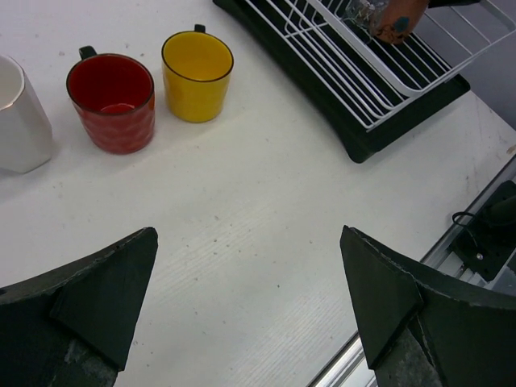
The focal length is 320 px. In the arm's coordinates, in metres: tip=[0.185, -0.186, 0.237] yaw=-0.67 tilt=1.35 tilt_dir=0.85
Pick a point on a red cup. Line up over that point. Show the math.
Red cup: pixel (111, 100)
Spot straight below the gripper: (207, 317)
Gap right in the image ≈ -0.145 m
Gap up in the image ≈ 0.252 m
Image right, in the arm's axes = (cos(yaw), sin(yaw)) = (cos(-0.67), sin(-0.67)) = (0.784, -0.621)
Image up, in the arm's axes = (-sin(yaw), cos(yaw)) = (0.621, 0.784)
Move = gap right × image right + gap up × image up = -0.145 × (0.784, -0.621) + 0.252 × (0.621, 0.784) = (0.043, 0.288) m
Goal = tip + move = (0.185, -0.186) + (0.043, 0.288) = (0.228, 0.102) m
Length of the move = √(0.043² + 0.288²) = 0.291 m
Lined up to begin with (within 0.02 m)? 0.291 ≥ 0.02, so no
